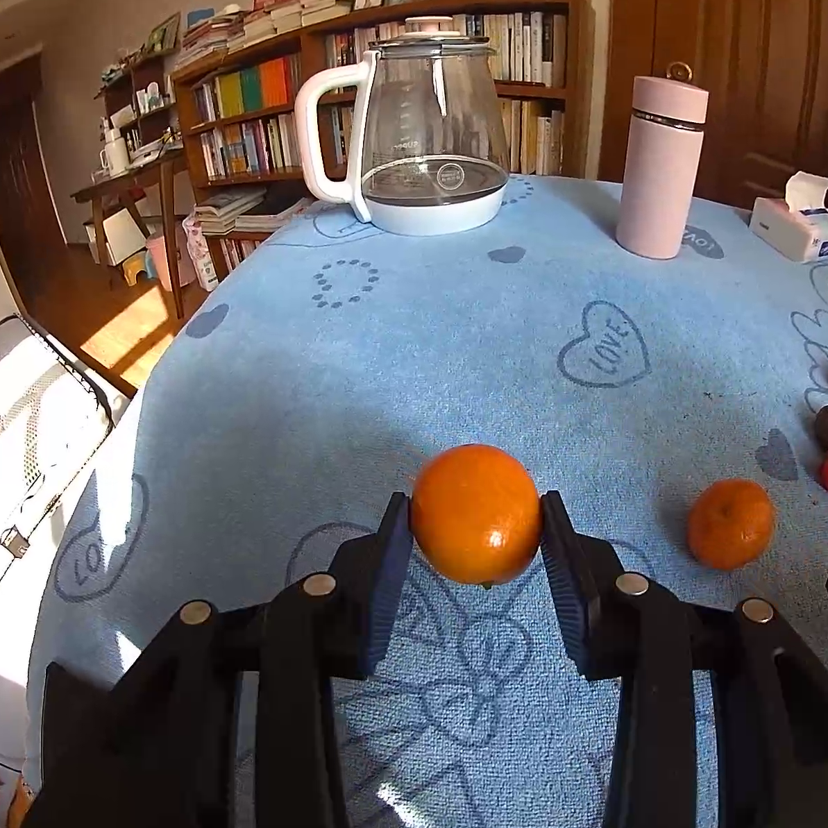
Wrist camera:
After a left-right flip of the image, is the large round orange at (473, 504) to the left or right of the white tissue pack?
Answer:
right
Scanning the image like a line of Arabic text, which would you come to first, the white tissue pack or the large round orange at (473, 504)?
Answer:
the white tissue pack
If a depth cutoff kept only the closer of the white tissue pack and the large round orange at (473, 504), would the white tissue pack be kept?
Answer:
no
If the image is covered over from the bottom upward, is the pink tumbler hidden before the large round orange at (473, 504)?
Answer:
no
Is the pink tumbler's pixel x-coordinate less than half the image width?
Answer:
no
